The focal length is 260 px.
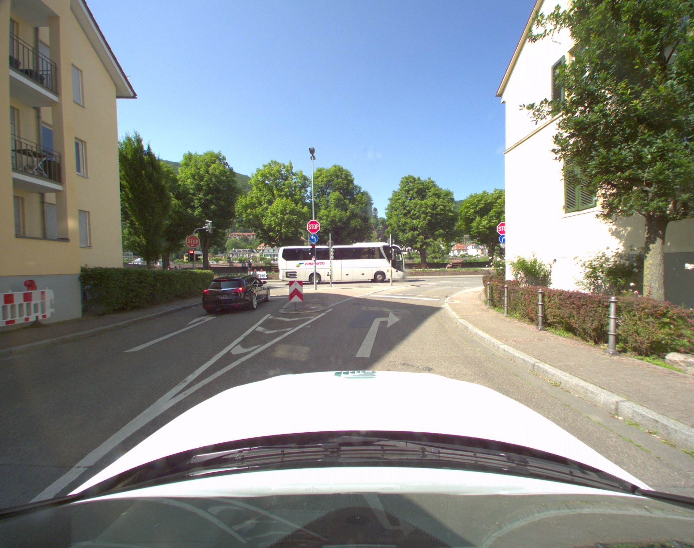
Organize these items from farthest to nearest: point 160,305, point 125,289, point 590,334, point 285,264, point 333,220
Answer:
point 333,220
point 285,264
point 160,305
point 125,289
point 590,334

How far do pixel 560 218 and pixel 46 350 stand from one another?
14.8 metres

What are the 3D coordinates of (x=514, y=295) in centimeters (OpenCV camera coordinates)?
(443, 62, 708)

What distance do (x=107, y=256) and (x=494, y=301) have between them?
52.1 feet

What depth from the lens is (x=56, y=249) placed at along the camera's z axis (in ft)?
26.7

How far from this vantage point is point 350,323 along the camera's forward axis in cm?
749

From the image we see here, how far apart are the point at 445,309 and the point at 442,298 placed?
386 centimetres

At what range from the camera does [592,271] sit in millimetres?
7173

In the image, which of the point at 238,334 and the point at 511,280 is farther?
the point at 511,280

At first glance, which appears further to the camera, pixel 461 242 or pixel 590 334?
pixel 461 242

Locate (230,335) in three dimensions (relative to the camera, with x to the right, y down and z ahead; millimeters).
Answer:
(-2988, 1540, 6372)

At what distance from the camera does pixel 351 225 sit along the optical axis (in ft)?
114

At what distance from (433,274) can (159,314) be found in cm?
3103

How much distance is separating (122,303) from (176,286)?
3.93m

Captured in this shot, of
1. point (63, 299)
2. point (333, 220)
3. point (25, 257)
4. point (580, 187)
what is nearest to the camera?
point (580, 187)

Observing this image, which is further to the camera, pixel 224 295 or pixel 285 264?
pixel 285 264

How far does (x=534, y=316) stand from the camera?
20.1 feet

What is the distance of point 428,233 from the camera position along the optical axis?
39219mm

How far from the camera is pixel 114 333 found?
7415mm

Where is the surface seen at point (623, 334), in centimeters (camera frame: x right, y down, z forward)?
(426, 96, 408)

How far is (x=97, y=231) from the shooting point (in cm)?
1092

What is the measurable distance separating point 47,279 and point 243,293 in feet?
18.2

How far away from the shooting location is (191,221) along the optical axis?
33768mm
